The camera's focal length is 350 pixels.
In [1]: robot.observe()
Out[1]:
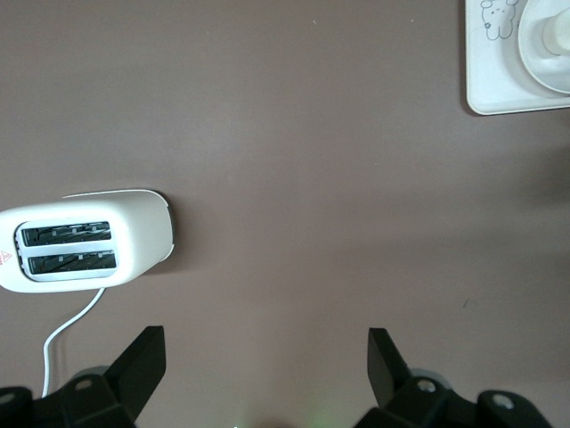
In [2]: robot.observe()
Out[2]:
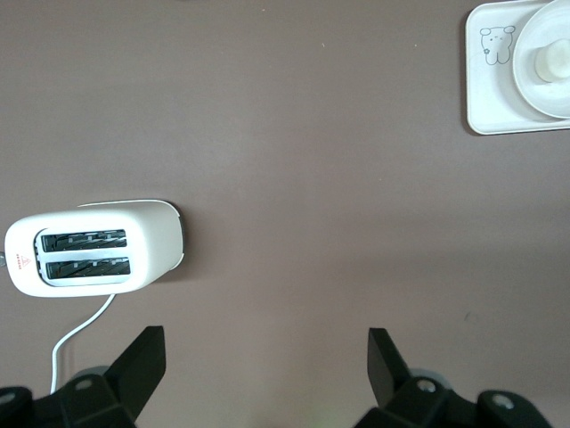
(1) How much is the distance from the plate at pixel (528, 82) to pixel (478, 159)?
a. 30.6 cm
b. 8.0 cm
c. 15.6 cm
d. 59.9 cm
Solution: c
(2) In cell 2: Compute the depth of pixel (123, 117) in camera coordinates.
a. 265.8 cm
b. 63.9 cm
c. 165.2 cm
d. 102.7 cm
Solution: b
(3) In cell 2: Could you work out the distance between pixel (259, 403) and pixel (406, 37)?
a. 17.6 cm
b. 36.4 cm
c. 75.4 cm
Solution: c
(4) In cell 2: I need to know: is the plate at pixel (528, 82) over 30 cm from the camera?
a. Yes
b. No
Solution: a
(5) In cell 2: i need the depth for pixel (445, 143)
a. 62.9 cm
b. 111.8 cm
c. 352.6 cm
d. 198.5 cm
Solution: a
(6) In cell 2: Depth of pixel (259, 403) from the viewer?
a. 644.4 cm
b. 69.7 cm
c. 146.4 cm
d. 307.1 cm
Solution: b
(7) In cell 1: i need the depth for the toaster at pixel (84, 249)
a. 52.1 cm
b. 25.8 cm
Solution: a
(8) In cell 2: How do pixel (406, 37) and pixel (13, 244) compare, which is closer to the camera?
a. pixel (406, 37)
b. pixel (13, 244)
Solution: b
